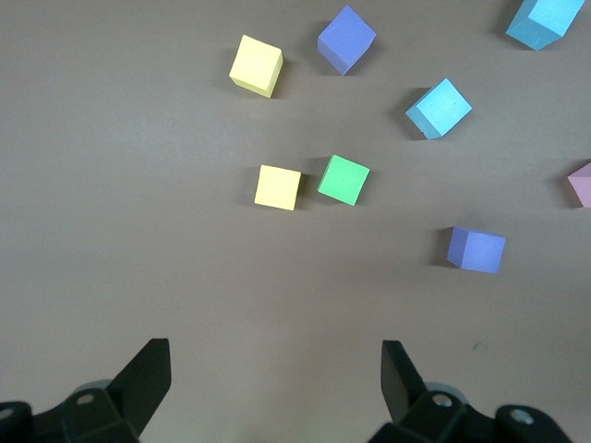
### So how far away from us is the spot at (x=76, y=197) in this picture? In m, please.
Around 0.623 m.

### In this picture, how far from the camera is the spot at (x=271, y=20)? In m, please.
Depth: 0.576 m.

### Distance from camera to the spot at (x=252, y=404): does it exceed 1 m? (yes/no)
No

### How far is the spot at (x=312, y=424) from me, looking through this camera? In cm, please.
About 68.1 cm from the camera.

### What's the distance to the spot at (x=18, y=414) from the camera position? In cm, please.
It's about 9.6 cm away.

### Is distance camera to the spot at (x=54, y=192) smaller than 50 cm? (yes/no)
No

